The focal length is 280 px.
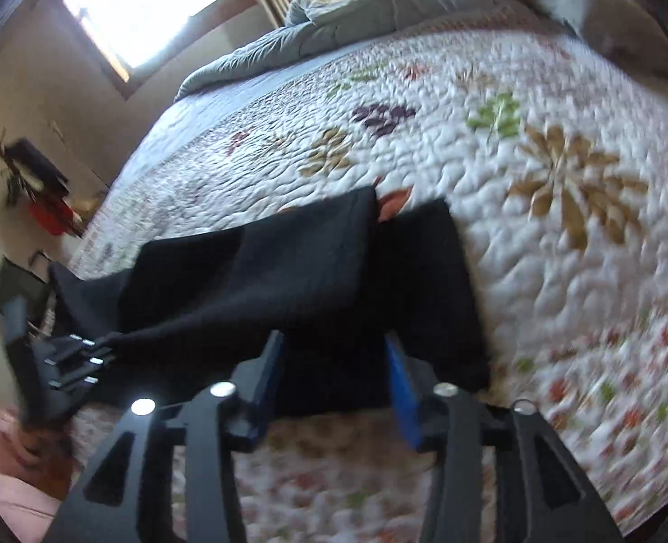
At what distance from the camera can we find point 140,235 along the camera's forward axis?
14.93 inches

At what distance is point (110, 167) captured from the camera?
1954mm

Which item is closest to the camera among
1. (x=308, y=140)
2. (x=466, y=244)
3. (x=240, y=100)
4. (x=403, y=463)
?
(x=403, y=463)

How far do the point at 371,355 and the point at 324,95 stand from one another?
0.403 meters

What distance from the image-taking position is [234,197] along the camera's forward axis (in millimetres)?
289

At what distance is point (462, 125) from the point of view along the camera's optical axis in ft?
0.674

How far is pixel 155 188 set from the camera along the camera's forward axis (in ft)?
1.628

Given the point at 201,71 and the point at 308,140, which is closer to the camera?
the point at 308,140

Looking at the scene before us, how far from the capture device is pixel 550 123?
16.4 cm

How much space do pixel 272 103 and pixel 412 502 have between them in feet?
2.034

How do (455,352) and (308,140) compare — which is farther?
(308,140)

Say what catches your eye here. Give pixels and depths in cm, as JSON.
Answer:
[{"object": "quilt", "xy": [535, 200], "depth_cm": 13.9}]

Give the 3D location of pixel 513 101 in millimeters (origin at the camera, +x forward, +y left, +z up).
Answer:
(198, -182, 173)

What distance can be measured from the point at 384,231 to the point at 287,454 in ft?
0.489

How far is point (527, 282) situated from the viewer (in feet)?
0.409

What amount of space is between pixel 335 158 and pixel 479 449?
25.0 cm

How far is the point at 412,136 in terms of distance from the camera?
0.222 meters

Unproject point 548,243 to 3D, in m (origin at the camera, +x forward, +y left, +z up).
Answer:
(0.125, -0.125, 0.016)
